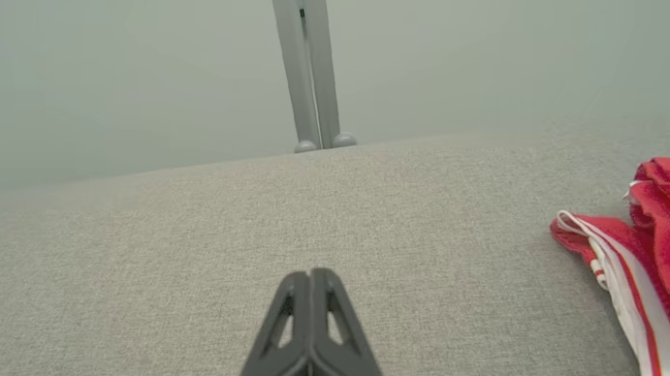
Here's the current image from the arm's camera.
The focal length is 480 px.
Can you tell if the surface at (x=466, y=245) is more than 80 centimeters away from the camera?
no
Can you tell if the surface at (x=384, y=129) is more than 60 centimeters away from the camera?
yes
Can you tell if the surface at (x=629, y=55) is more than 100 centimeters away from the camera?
no
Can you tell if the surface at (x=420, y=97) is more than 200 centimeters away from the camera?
no
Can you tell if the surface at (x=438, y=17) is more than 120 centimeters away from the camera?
no
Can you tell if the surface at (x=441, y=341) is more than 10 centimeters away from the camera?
yes
